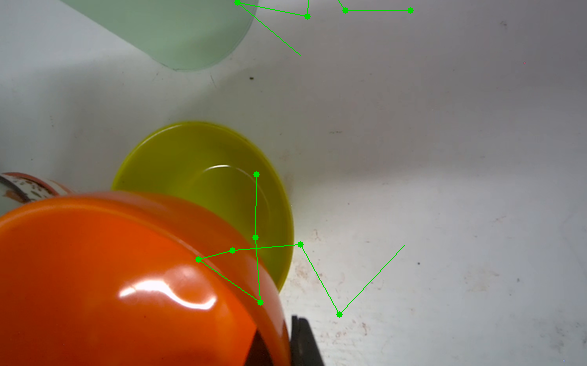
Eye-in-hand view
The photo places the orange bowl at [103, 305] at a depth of four inches.
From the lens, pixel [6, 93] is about nine inches away.
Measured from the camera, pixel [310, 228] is seven inches away.
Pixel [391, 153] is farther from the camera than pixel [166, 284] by two inches.
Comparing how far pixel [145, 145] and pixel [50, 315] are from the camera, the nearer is pixel [50, 315].
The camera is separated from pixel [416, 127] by seven inches.
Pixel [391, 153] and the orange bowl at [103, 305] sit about seven inches from each other.
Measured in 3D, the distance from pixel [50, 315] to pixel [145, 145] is three inches.
